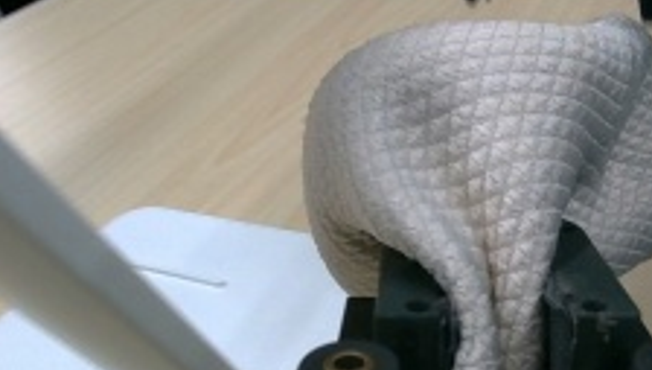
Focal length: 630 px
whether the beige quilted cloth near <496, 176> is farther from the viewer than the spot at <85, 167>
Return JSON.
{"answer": false}
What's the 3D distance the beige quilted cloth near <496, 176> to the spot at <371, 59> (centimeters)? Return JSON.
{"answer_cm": 2.5}
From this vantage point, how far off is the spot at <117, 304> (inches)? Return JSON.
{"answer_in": 4.7}
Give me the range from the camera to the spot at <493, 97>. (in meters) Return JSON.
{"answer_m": 0.089}
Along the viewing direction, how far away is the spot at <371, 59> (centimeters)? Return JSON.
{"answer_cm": 9.4}
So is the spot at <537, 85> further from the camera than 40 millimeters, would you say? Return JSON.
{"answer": true}
